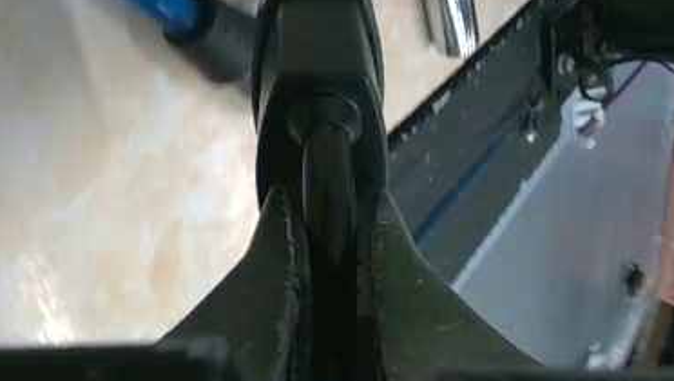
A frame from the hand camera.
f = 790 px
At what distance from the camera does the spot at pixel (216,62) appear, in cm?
22.4 cm

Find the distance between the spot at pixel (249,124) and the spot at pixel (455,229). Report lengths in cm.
19.2 cm

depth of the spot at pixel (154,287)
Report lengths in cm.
25.6 cm

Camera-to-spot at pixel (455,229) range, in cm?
43.4 cm

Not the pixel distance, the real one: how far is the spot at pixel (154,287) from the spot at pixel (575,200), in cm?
44.6 cm

